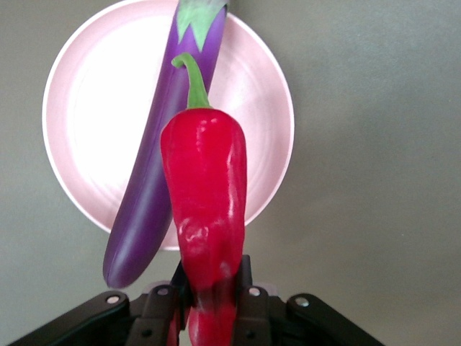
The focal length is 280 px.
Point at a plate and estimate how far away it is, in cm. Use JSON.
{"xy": [94, 130], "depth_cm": 23.7}
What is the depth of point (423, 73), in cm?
24.1
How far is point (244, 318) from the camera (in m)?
0.093
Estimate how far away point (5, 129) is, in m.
0.244
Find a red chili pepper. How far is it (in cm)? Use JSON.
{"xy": [207, 209], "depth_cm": 13.1}
